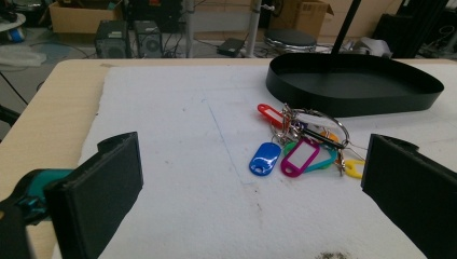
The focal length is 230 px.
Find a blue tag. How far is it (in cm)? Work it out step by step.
Location: (264, 160)
Opposite edges: (255, 154), (274, 163)
Span in the image = sqrt((274 - 255)**2 + (163 - 154)**2) = 21 px
Real span ~ 2.0 cm
Depth = focal length * real span / span in the image = 230 * 2.0 / 21 = 21.9 cm
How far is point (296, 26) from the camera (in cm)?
220.2
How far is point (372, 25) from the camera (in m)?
2.485
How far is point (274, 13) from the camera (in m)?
2.545
